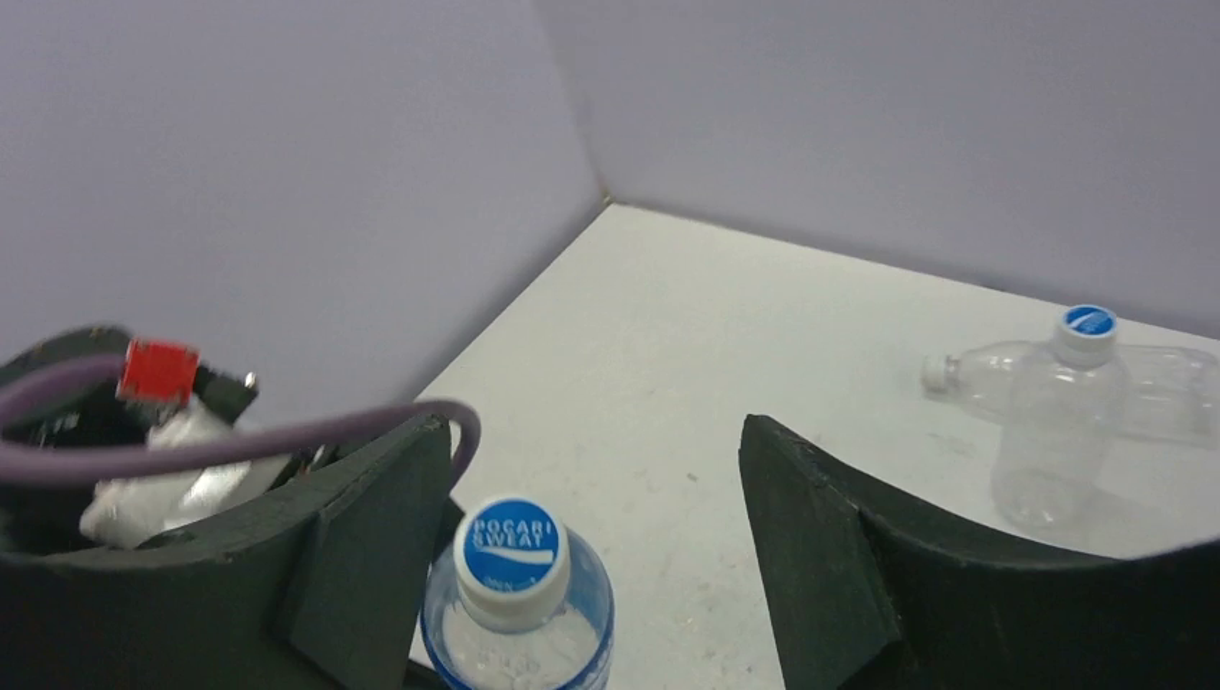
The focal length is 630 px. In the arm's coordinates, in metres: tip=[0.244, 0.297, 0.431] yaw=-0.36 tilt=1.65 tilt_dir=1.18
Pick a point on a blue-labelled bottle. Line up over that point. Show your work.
Blue-labelled bottle: at (518, 597)
Spot straight below the gripper: below the picture
Offset right in the picture ≈ -0.032 m
Offset up in the picture ≈ -0.024 m (measured in the arm's xy plane; from this camera angle, the point appears above the landing spot)
Picture right, in the arm's axes = (cos(yaw), sin(yaw)) = (cos(-0.36), sin(-0.36)) = (0.936, -0.352)
Picture up, in the arm's axes = (-sin(yaw), cos(yaw)) = (0.352, 0.936)
Move = offset right * picture right + offset up * picture up = -0.032 * (0.936, -0.352) + (-0.024) * (0.352, 0.936) = (-0.038, -0.011) m
Target = tip + move = (0.244, 0.297) + (-0.038, -0.011) = (0.206, 0.286) m
Length of the move = sqrt((-0.038)^2 + (-0.011)^2) = 0.040 m
Lined up before the move (within 0.02 m)? 0.040 >= 0.02, so no
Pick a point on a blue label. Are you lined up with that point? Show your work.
Blue label: at (514, 531)
Spot straight below the gripper: below the picture
Offset right in the picture ≈ -0.030 m
Offset up in the picture ≈ -0.010 m (measured in the arm's xy plane; from this camera angle, the point appears above the landing spot)
Picture right, in the arm's axes = (cos(yaw), sin(yaw)) = (cos(-0.36), sin(-0.36)) = (0.936, -0.352)
Picture up, in the arm's axes = (-sin(yaw), cos(yaw)) = (0.352, 0.936)
Move = offset right * picture right + offset up * picture up = -0.030 * (0.936, -0.352) + (-0.010) * (0.352, 0.936) = (-0.032, 0.001) m
Target = tip + move = (0.244, 0.297) + (-0.032, 0.001) = (0.212, 0.298) m
Length of the move = sqrt((-0.032)^2 + 0.001^2) = 0.032 m
Lined up (within 0.02 m)? 0.032 >= 0.02, so no
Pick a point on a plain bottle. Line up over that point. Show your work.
Plain bottle: at (1069, 377)
Spot straight below the gripper: below the picture
Offset right in the picture ≈ 0.234 m
Offset up in the picture ≈ 0.167 m
Picture right, in the arm's axes = (cos(yaw), sin(yaw)) = (cos(-0.36), sin(-0.36)) = (0.936, -0.352)
Picture up, in the arm's axes = (-sin(yaw), cos(yaw)) = (0.352, 0.936)
Move = offset right * picture right + offset up * picture up = 0.234 * (0.936, -0.352) + 0.167 * (0.352, 0.936) = (0.278, 0.074) m
Target = tip + move = (0.244, 0.297) + (0.278, 0.074) = (0.522, 0.371) m
Length of the move = sqrt(0.278^2 + 0.074^2) = 0.288 m
Lined up before the move (within 0.02 m)? 0.288 >= 0.02, so no
